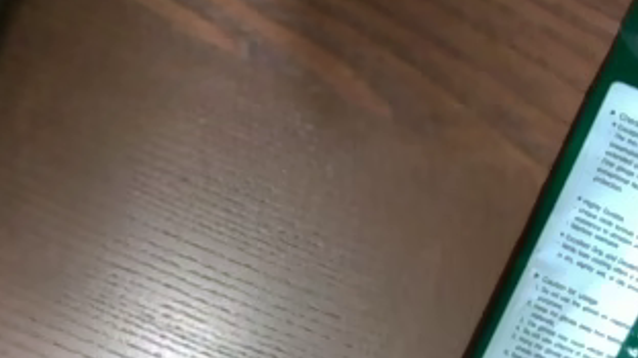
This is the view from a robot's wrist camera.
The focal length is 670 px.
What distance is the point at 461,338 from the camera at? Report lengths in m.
0.256m
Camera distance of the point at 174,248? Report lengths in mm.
254mm
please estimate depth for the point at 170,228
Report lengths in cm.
25.3cm
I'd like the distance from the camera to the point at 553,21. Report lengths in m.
0.246m
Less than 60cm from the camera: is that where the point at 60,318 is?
yes
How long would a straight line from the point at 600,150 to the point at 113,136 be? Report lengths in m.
0.180m
